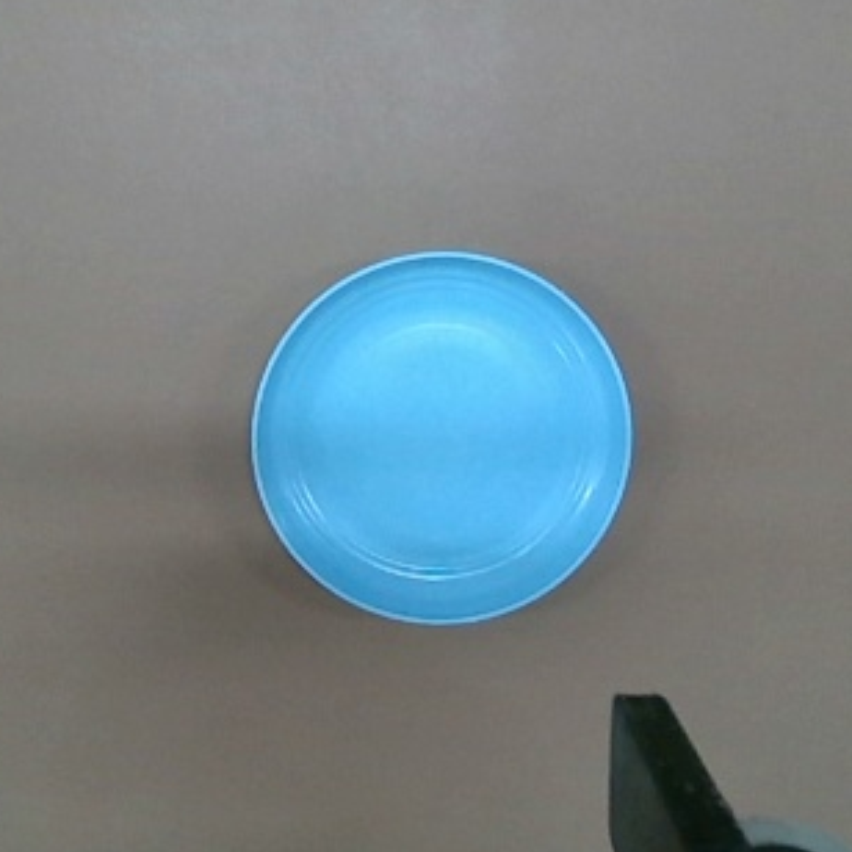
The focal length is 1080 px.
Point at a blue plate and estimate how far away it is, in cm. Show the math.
Position in the image: (441, 413)
Endpoints: (253, 438), (629, 438)
Apparent span = 629 - 253 = 376 px
Physical span ≈ 19.6 cm
Depth = focal length × physical span / apparent span = 1080 × 19.6 / 376 = 56.3 cm
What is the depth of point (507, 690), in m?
0.598
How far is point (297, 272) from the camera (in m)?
0.573
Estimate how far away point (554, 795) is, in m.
0.605
